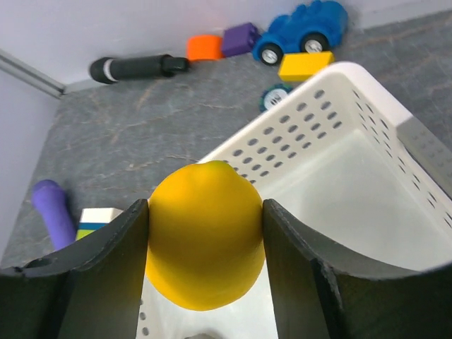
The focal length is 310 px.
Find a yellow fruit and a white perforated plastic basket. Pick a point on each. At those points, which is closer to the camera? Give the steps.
Yellow fruit: at (204, 264), depth ~ 12.7 cm
White perforated plastic basket: at (325, 160), depth ~ 26.9 cm
Comparison: 12.7 < 26.9
Answer: yellow fruit
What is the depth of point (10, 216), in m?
0.655
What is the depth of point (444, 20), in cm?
25.3
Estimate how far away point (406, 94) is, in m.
0.252
